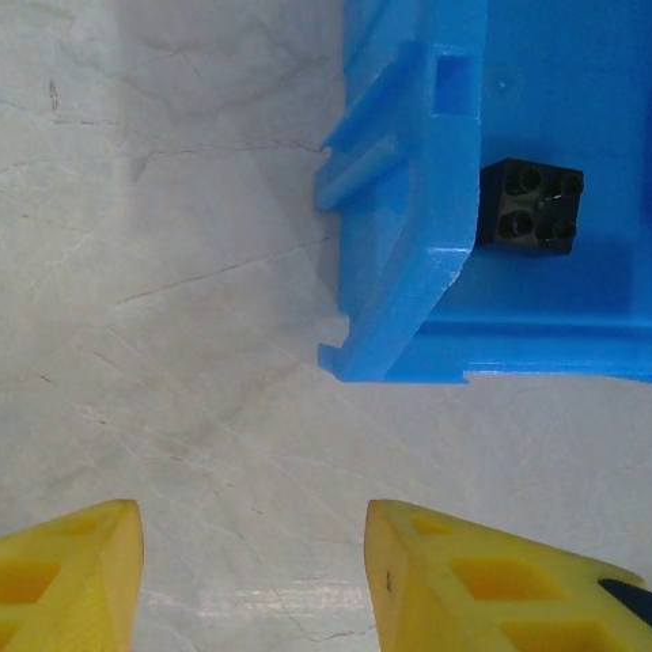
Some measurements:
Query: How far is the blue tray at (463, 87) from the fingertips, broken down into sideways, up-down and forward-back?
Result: 4.0 cm to the right / 6.9 cm up / 4.2 cm forward
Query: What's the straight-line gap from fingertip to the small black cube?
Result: 16.7 cm
